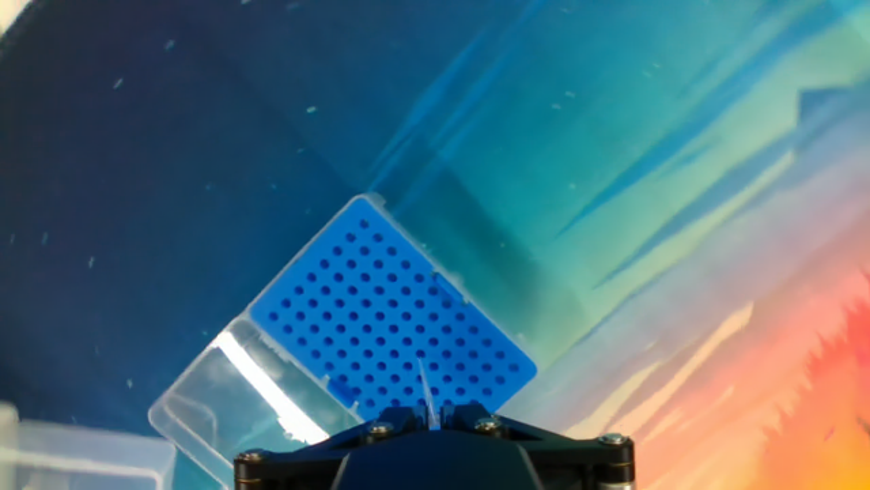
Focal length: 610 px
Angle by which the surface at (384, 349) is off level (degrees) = 1
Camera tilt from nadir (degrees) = 11
